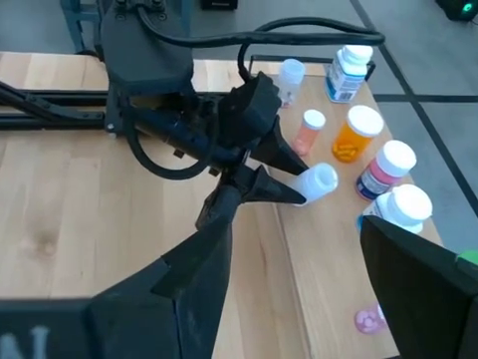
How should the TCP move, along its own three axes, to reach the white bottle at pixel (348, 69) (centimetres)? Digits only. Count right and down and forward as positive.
10.0, -4.0, 36.6

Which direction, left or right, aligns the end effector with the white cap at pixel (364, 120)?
right

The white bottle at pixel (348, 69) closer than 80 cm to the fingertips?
yes

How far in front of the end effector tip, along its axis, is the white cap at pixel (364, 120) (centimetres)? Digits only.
28.6

